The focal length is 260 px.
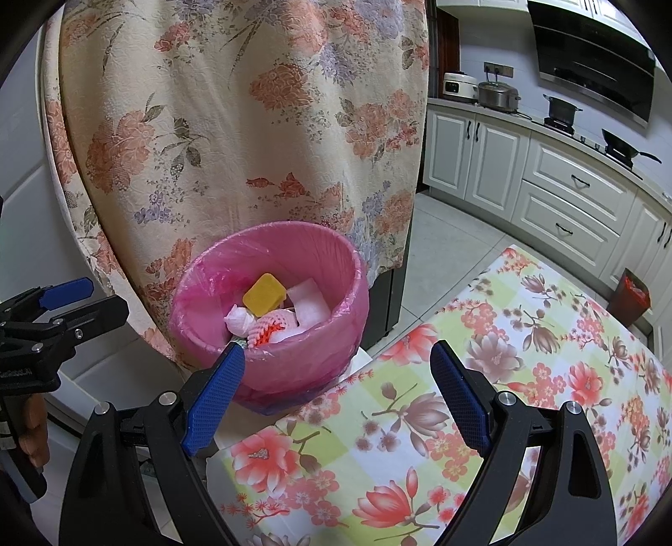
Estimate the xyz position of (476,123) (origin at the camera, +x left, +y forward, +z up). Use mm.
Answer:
(-882, 1253, 975)

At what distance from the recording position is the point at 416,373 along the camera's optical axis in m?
0.27

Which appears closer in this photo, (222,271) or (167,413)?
(167,413)

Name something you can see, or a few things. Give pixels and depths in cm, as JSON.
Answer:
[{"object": "tabletop", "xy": [511, 364], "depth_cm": 25.9}]

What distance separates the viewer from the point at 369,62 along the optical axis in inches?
13.13

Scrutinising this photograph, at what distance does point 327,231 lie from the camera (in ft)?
1.18

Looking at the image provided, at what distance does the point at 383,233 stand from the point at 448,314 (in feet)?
1.04

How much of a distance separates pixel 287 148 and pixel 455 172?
164.8 centimetres

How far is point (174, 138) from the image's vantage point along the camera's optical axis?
0.25m

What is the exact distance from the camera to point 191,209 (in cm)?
31.8

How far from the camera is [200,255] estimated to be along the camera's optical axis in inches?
13.42

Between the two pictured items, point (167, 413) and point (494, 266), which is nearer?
point (167, 413)

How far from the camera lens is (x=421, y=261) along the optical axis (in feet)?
4.44

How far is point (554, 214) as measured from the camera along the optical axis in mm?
1110

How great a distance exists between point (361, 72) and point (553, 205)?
4.765 feet

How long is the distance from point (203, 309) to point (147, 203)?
0.16 meters

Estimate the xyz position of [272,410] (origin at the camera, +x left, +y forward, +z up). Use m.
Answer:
(0.080, 0.282, -0.163)

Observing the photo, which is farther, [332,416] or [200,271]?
[200,271]
